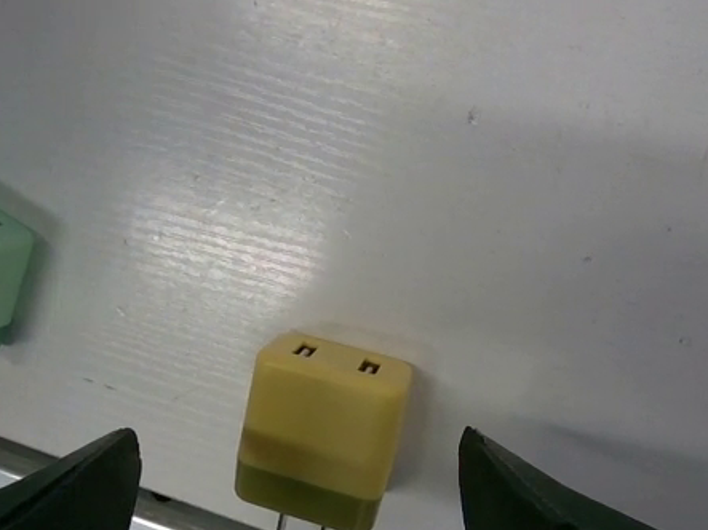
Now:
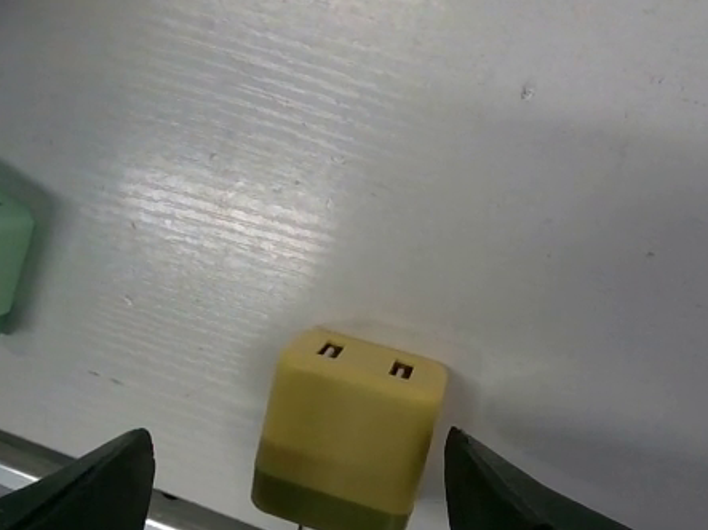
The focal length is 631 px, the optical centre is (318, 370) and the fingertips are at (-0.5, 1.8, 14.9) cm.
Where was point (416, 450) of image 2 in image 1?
[383, 440]
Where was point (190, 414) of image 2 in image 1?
[178, 416]
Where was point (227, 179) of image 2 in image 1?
[210, 198]
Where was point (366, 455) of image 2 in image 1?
[339, 445]
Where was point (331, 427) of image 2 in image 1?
[306, 419]
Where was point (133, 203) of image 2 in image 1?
[125, 222]
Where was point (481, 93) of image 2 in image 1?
[434, 117]
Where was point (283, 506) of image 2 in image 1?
[264, 496]
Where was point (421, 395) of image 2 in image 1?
[387, 388]
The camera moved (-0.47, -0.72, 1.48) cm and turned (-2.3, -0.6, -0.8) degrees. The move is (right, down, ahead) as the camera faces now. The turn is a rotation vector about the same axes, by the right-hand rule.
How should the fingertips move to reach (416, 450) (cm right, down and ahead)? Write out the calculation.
In image 1: (383, 440)
Lens distortion: small
With the camera's turn undone = (383, 440) rotated by (2.3, 0.6, 0.8) degrees = (389, 415)
Disparity in y = 415 - 450 = -35 px
Pixels from centre = 415 - 370 = 45 px
Depth = (focal length × move down - pixels from centre × move ahead) / disparity = (631 × (-0.72) - 45 × 1.48) / (-35) = (-454.32 - 66.6) / (-35) = -520.92 / (-35) = 14.9 cm
Right of the camera = (x - centre x) × depth / focal length = (416 - 318) × 14.9 / 631 = 2.3 cm
Down from the camera = (y - centre y) × depth / focal length = (450 - 370) × 14.9 / 631 = 1.9 cm
Offset = (right, down, depth) - fingertips = (2.3, 1.9, 14.9) - (-0.5, 1.8, 14.9) = (2.8, 0.1, 0.0) cm
Would closing now pinch that exact spot? maybe
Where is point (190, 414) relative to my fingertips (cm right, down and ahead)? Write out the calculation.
In image 1: (178, 416)
Lens distortion: small
With the camera's turn undone = (178, 416) rotated by (2.3, 0.6, 0.8) degrees = (185, 389)
Disparity in y = 389 - 414 = -25 px
Pixels from centre = 389 - 370 = 19 px
Depth = (focal length × move down - pixels from centre × move ahead) / disparity = (631 × (-0.72) - 19 × 1.48) / (-25) = (-454.32 - 28.12) / (-25) = -482.44 / (-25) = 19.3 cm
Right of the camera = (x - centre x) × depth / focal length = (190 - 318) × 19.3 / 631 = -3.9 cm
Down from the camera = (y - centre y) × depth / focal length = (414 - 370) × 19.3 / 631 = 1.3 cm
Offset = (right, down, depth) - fingertips = (-3.9, 1.3, 19.3) - (-0.5, 1.8, 14.9) = (-3.4, -0.5, 4.4) cm
Would closing now pinch that exact spot? no
